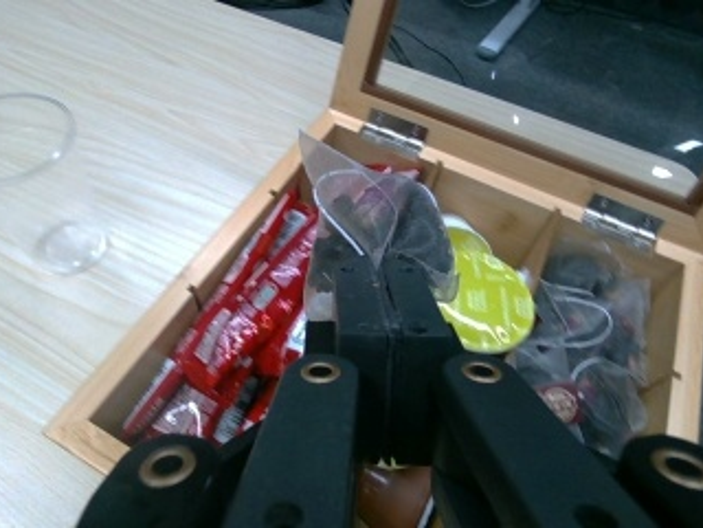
<question>which is nearer, the wooden box at (220, 258) or the point at (148, 287)
Tell me briefly.</question>
<answer>It's the wooden box at (220, 258).</answer>
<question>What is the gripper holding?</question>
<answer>A see-through tea bag</answer>
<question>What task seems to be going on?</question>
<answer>Picking up a tea bag</answer>
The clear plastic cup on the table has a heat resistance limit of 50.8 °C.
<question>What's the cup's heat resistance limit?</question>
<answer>50.8 °C</answer>
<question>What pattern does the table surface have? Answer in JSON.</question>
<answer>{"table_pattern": "wood grain"}</answer>
